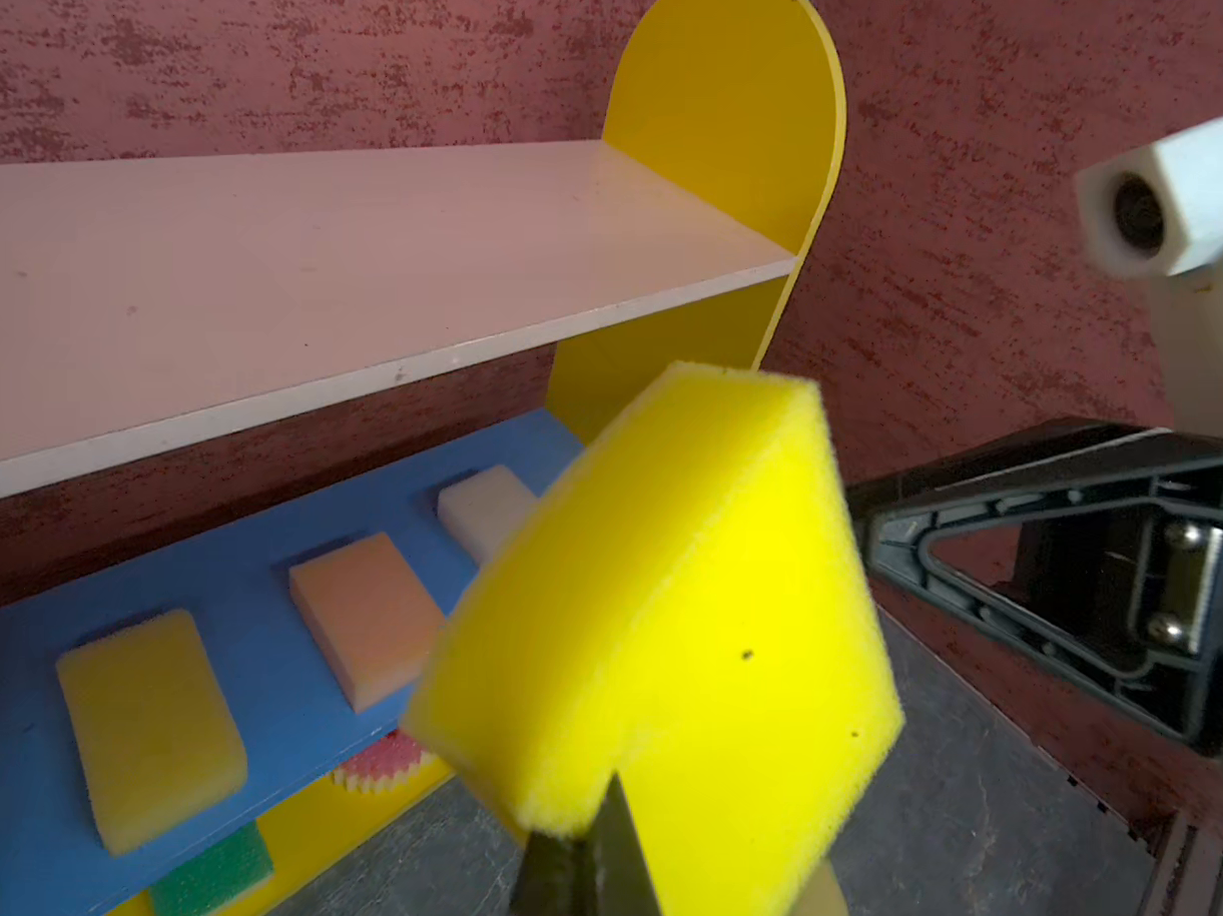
**Moving the yellow sponge located at column 164, row 761 away from the photo's centre by pushing: which side is the pusher on, right or left?**
right

**Which of the image's two halves, left or right, should you print if you want the green-topped sponge located at column 231, row 869 out of the print?**
right

